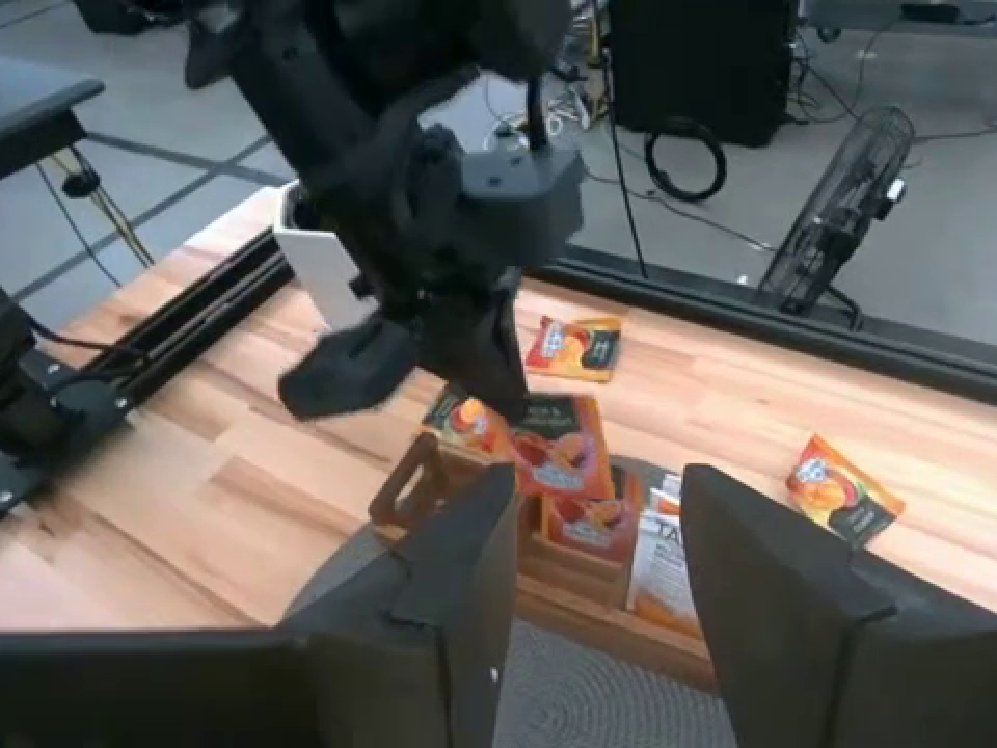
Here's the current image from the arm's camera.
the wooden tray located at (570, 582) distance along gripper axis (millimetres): 231
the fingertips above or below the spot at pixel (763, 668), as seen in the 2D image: above
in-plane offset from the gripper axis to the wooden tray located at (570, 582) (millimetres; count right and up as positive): [5, -194]
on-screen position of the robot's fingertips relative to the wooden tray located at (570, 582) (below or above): above
